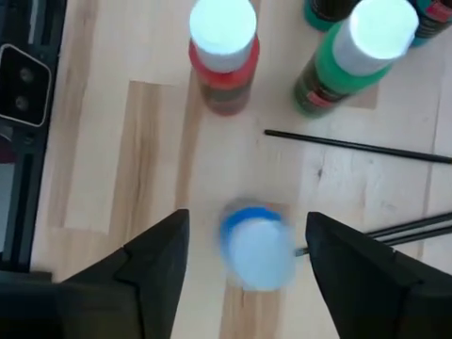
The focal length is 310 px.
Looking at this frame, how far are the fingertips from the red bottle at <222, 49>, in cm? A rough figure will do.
7
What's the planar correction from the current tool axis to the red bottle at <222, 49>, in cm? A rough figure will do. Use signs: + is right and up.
[-1, 6]
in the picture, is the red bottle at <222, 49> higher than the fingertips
yes
